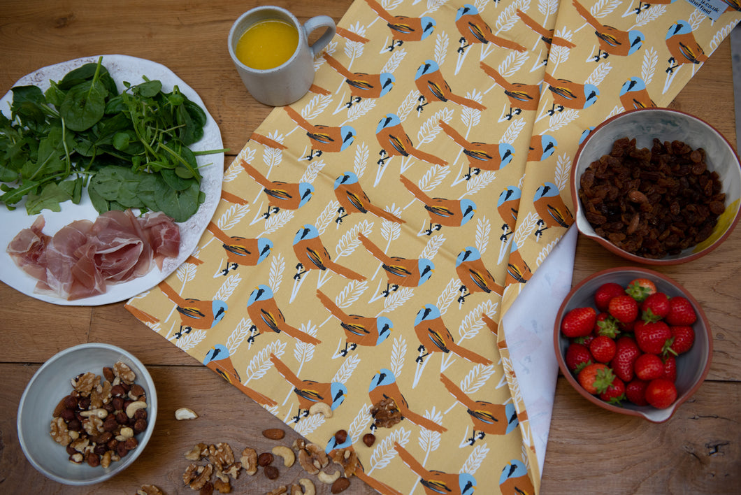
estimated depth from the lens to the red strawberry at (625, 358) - 58.2 cm
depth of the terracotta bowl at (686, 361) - 59.1 cm
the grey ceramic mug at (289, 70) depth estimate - 64.5 cm
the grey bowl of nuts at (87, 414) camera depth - 62.6 cm
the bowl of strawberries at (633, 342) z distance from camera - 59.1 cm
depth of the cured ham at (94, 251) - 63.0 cm
